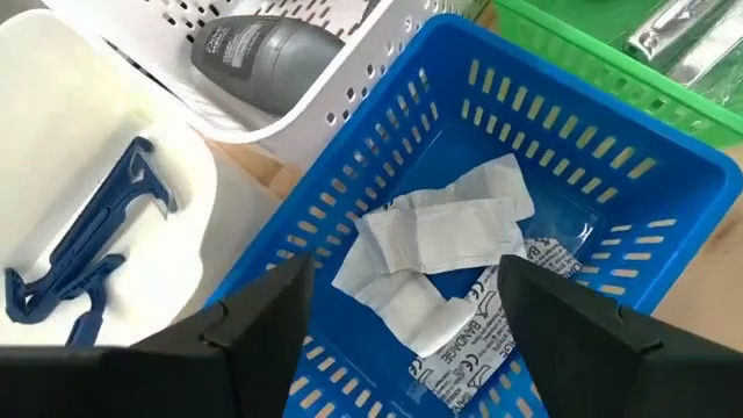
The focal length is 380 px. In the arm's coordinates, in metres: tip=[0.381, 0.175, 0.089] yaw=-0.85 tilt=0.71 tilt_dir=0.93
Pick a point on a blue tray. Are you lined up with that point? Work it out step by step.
Blue tray: pixel (650, 197)
Going straight down, the gripper lands at: (421, 300)
Gap right in the picture ≈ 0.086 m
Gap up in the picture ≈ 0.031 m
Picture right, in the arm's axes = (cos(yaw), sin(yaw)) = (cos(-0.85), sin(-0.85)) = (0.660, -0.751)
Picture up, in the arm's axes = (-sin(yaw), cos(yaw)) = (0.751, 0.660)
Move = gap right · picture right + gap up · picture up = 0.086 · (0.660, -0.751) + 0.031 · (0.751, 0.660) = (0.080, -0.044) m
New position = tip + move = (0.381, 0.175) + (0.080, -0.044) = (0.461, 0.131) m
Length of the move = √(0.080² + (-0.044)²) = 0.091 m
Lined up (within 0.02 m)? 0.091 ≥ 0.02, so no
